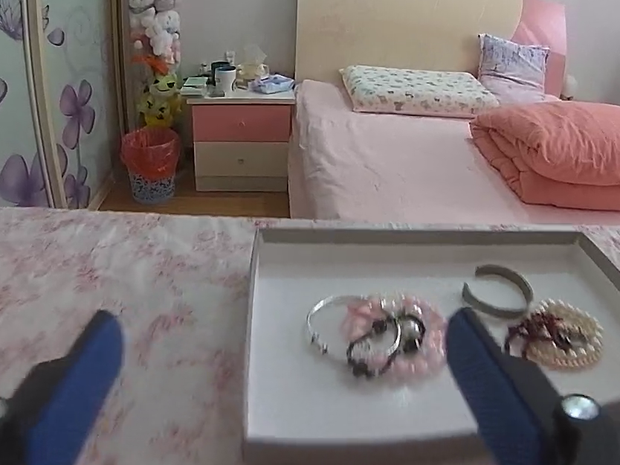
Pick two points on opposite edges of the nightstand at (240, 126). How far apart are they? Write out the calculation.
True size ≈ 46.7 cm
Opposite edges: (240, 88), (240, 191)
Size in pixels = 191 - 88 = 103 px
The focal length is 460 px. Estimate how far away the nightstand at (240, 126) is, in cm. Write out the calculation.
Distance from the camera = focal length · true size / size in pixels = 460 · 46.7 / 103 = 208.6 cm
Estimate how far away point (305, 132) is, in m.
1.680
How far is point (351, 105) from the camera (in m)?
1.860
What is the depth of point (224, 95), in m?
1.945
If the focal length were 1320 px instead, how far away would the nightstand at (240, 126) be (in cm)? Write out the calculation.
Distance from the camera = focal length · true size / size in pixels = 1320 · 46.7 / 103 = 598.5 cm
